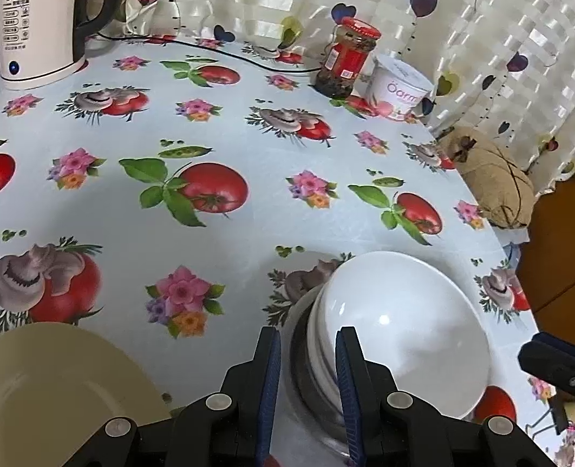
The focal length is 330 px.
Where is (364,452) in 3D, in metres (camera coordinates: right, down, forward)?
(0.017, 0.049, 0.062)

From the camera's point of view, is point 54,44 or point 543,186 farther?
point 543,186

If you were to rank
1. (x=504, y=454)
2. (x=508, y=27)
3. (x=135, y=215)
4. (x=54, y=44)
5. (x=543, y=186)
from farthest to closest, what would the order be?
(x=543, y=186), (x=508, y=27), (x=54, y=44), (x=135, y=215), (x=504, y=454)

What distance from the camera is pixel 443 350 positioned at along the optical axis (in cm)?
17.8

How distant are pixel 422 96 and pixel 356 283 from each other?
0.455 meters

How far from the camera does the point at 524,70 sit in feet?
2.044

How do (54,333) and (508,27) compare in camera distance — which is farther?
(508,27)

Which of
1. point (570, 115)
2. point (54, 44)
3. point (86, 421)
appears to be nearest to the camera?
point (86, 421)

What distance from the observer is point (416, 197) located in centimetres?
40.6

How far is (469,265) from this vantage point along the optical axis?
0.357m

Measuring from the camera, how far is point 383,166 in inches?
16.75

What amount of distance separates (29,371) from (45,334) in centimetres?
3.0

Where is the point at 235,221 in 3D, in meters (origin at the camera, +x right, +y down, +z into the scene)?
(-0.045, -0.011, 0.291)

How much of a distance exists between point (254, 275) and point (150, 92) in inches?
11.54

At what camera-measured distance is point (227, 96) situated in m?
0.422

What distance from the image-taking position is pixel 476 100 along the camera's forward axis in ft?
2.108

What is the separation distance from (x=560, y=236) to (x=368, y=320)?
100.9 cm

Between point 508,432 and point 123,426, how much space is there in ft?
0.306

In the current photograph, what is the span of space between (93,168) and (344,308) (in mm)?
261

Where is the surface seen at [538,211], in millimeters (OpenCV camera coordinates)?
(825, -87, 872)

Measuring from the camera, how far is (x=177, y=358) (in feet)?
0.665

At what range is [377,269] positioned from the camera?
195mm

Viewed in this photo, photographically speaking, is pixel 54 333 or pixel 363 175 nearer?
pixel 54 333
